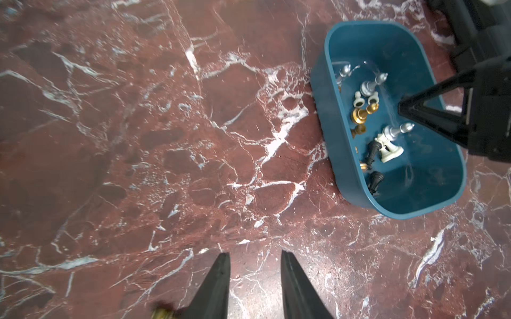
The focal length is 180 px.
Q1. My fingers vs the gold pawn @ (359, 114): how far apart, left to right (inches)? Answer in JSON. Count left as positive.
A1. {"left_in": -6.4}

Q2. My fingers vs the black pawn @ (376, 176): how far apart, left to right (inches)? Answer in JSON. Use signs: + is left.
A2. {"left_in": -7.2}

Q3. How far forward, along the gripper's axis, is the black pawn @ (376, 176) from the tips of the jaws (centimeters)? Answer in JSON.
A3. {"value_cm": 16.4}

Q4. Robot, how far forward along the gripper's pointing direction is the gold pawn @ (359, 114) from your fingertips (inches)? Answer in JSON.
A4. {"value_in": 8.5}

